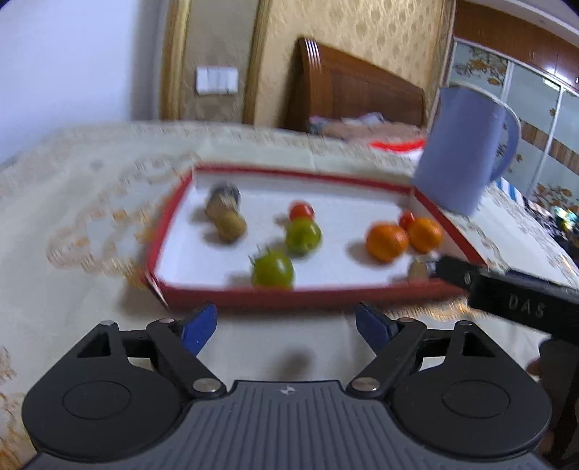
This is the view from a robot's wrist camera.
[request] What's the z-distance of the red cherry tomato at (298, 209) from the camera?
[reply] 287 millimeters.
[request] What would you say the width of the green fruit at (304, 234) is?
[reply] 34 millimeters.
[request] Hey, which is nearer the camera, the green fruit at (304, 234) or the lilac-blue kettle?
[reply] The green fruit.
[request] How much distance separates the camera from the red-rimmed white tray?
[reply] 218 millimeters.
